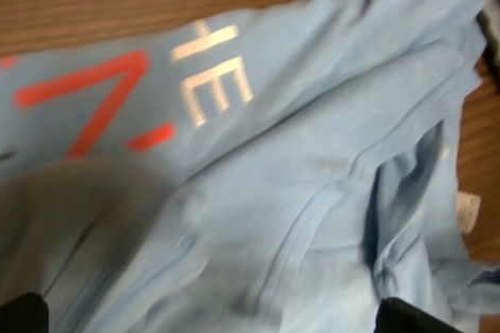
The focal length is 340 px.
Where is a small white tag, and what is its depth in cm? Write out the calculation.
Pixel: (467, 200)
Edge pixels: (462, 231), (470, 194)
Apparent span = √((470 - 462)² + (231 - 194)²) = 38 px
Physical span ≈ 2.6 cm
Depth = focal length · physical span / apparent span = 340 · 2.6 / 38 = 23.3 cm
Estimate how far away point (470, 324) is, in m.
0.214
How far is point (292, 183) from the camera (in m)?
0.175
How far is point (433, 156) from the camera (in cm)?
18.8
